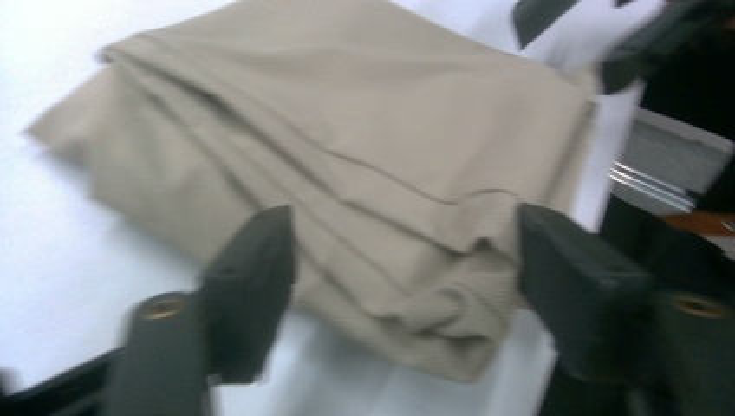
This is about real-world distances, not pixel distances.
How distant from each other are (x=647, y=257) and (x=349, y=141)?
0.23 meters

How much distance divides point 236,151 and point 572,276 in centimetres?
13.8

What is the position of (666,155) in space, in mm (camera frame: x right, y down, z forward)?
(975, -169, 1207)

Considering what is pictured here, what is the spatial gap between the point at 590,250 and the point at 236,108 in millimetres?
150

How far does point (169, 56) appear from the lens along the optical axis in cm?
18.1

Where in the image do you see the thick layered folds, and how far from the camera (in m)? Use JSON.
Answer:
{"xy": [347, 130], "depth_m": 0.177}

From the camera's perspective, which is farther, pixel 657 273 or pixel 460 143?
pixel 657 273

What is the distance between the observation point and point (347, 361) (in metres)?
0.13

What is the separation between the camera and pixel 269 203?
0.15m

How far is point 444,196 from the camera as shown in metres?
0.16

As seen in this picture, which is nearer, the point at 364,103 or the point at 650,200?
the point at 364,103

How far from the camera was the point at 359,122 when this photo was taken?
182mm

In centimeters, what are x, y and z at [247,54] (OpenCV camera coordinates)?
(-6.1, -7.8, 19.1)

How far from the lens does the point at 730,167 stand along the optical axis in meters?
0.36

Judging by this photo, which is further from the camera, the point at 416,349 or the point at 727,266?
the point at 727,266

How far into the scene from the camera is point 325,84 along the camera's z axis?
19.3 centimetres

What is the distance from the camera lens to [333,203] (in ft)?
0.51
